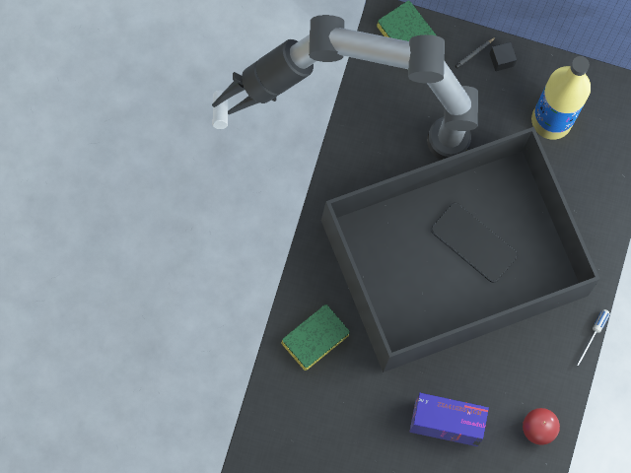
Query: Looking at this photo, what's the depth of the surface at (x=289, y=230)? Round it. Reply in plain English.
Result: The surface at (x=289, y=230) is at a depth of 5.2 meters.
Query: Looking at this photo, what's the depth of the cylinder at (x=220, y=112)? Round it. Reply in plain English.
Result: The cylinder at (x=220, y=112) is at a depth of 4.3 meters.
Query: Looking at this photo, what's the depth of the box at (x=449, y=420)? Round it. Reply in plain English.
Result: The box at (x=449, y=420) is at a depth of 4.3 meters.
